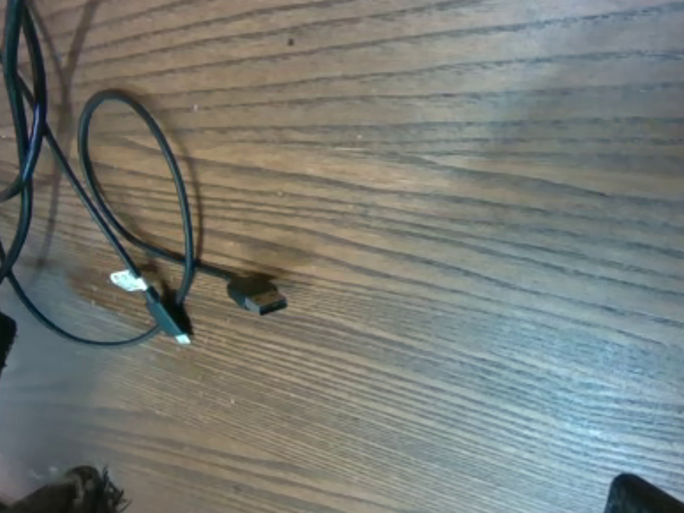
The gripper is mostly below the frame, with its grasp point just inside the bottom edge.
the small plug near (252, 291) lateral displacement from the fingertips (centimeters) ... 5 left
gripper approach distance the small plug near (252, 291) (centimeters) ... 13
